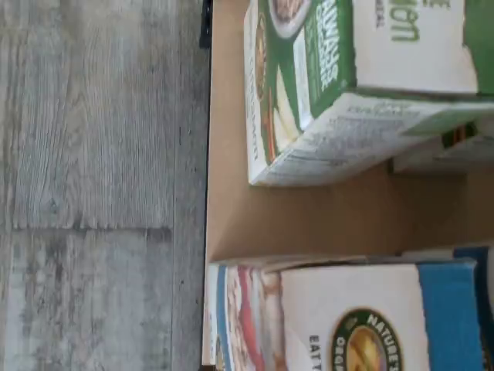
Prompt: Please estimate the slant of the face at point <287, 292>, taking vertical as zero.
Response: 87°

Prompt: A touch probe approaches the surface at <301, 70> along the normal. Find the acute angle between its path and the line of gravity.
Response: 89°

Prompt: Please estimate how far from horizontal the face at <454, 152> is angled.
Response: 89°

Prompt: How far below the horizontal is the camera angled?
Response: 78°

